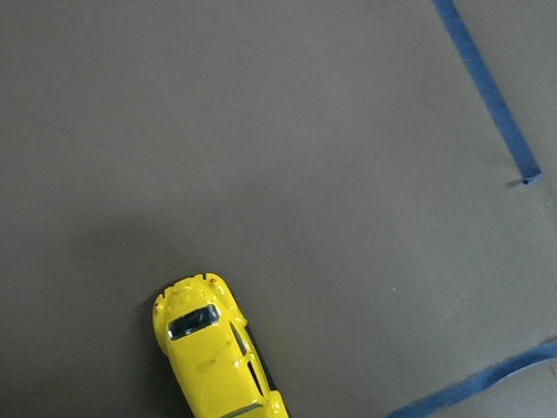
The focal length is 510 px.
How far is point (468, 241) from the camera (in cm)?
27.1
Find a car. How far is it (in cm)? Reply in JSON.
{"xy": [201, 330], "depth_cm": 24.3}
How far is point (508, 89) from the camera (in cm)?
27.2
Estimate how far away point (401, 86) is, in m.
0.276
